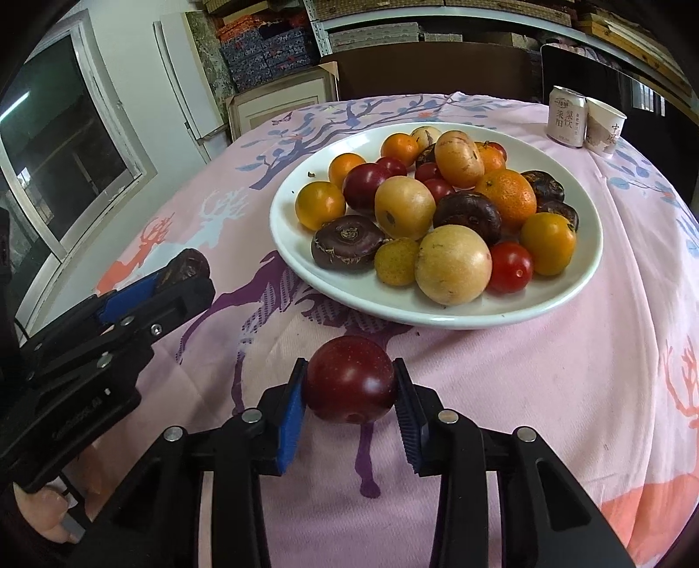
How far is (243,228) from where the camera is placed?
250 mm

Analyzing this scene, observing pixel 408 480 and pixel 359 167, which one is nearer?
pixel 408 480

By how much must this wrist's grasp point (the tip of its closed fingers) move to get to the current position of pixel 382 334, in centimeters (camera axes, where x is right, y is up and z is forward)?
(1.7, 1.6, 2.2)

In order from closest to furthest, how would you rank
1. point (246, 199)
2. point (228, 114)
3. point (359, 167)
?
point (359, 167) < point (246, 199) < point (228, 114)

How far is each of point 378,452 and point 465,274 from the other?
3.66 inches

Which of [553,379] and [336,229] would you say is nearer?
[553,379]

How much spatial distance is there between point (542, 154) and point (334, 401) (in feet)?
0.89

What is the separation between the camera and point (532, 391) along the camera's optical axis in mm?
110

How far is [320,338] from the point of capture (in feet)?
0.52

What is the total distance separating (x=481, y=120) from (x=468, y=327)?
403mm

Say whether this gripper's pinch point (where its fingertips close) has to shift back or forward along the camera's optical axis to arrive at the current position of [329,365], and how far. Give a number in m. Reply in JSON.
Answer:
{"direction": "back", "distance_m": 0.028}

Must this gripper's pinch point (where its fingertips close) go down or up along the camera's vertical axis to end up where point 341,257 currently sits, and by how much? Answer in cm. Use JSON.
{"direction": "up", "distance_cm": 6.0}

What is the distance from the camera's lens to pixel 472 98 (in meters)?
0.41

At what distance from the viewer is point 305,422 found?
128 millimetres

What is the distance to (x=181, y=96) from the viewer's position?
857 mm

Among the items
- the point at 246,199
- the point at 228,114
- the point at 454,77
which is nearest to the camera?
the point at 246,199

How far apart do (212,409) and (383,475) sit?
109 millimetres

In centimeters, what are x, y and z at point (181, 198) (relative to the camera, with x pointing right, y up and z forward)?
(-28.3, 16.6, 35.9)

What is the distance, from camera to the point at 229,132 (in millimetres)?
1232

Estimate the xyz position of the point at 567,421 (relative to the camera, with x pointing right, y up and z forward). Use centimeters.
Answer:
(11.0, -6.3, 9.3)

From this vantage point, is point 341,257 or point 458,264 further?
point 341,257

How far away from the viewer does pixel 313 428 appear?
0.13 metres

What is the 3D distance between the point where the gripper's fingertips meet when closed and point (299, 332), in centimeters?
5.1

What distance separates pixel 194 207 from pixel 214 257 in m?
0.14

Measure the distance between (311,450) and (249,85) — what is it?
66.69 inches

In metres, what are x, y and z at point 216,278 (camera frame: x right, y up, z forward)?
(-0.119, 0.018, 0.216)

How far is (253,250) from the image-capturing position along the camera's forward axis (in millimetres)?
226
